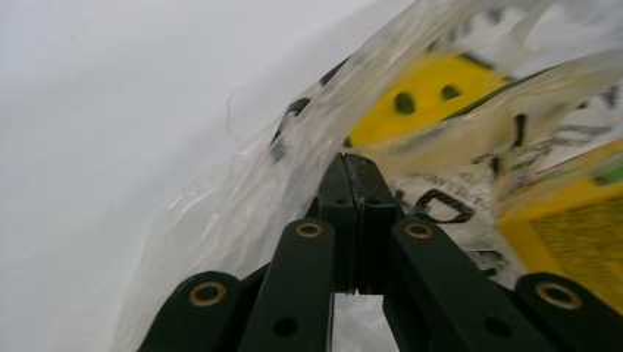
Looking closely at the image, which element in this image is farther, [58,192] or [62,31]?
[62,31]

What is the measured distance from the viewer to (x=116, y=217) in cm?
10.7

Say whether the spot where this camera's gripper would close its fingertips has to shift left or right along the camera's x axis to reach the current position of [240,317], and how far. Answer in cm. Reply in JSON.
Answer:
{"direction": "left", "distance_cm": 2.3}

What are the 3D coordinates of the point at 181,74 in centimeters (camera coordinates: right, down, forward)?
(-5.5, -4.3, 13.4)

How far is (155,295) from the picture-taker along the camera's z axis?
96 millimetres

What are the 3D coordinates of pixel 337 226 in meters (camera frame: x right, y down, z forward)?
(0.007, 0.013, 0.082)

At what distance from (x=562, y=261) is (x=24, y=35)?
0.21m

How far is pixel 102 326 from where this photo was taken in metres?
0.10

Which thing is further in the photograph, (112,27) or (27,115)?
(112,27)

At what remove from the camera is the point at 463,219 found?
9.0cm

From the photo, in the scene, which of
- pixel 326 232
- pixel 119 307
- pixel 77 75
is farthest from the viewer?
pixel 77 75

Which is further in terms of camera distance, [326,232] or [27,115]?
[27,115]

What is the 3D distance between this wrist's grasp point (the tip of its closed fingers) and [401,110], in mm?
51

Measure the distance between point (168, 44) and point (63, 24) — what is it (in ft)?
0.13

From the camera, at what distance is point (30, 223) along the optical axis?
0.331 feet

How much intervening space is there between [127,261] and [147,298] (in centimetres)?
1.5

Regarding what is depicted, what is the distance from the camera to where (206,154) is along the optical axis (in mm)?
123

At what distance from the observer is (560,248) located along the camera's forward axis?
9.3 centimetres

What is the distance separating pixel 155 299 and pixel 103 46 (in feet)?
0.34

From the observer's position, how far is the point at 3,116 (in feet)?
0.36

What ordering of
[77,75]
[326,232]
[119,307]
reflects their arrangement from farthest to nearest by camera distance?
[77,75] → [119,307] → [326,232]

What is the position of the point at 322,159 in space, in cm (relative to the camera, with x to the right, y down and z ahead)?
(0.4, -0.6, 10.5)

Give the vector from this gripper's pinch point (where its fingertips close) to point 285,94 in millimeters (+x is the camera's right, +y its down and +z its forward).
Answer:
(-21, -38, 30)

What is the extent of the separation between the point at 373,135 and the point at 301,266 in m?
0.07

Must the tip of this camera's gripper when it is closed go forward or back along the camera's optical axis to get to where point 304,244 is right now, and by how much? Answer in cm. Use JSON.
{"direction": "back", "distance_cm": 4.1}

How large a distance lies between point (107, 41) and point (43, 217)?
75 millimetres

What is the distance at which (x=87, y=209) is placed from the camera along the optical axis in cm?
10.6
